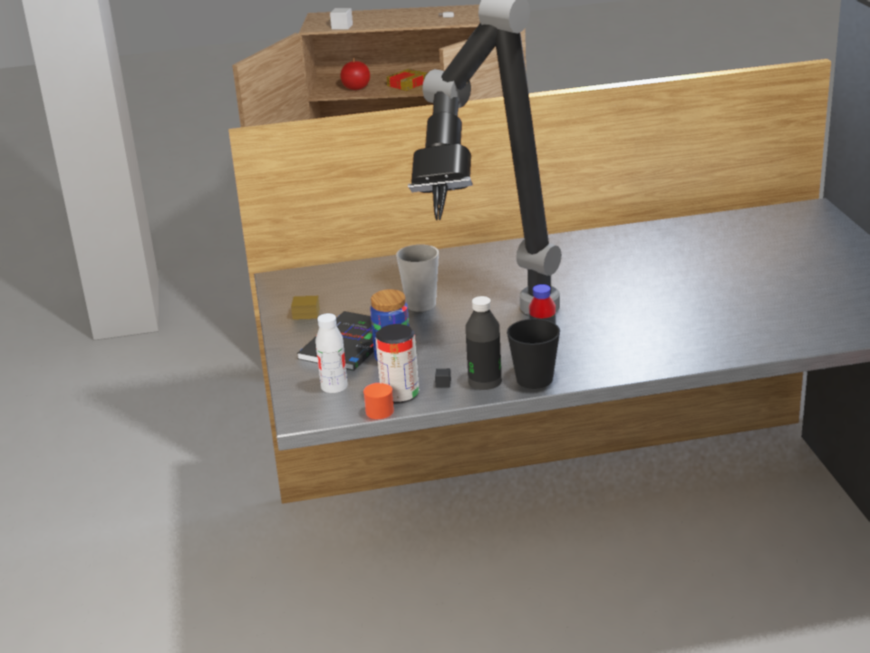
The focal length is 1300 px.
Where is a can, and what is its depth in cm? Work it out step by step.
Pixel: (398, 361)
Opposite edges: (394, 324), (400, 402)
Apparent span = √((400 − 394)² + (402 − 324)²) = 78 px
True span ≈ 13.5 cm
Distance from the camera = focal length × true span / apparent span = 1300 × 13.5 / 78 = 225.0 cm
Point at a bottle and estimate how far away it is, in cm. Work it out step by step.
Pixel: (483, 346)
Opposite edges: (481, 296), (485, 389)
Apparent span = √((485 − 481)² + (389 − 296)²) = 93 px
True span ≈ 16.6 cm
Distance from the camera = focal length × true span / apparent span = 1300 × 16.6 / 93 = 232.0 cm
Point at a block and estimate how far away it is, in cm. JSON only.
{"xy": [305, 307], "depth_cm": 249.6}
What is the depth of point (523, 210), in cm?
236.2
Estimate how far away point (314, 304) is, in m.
2.496
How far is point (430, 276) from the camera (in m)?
2.470
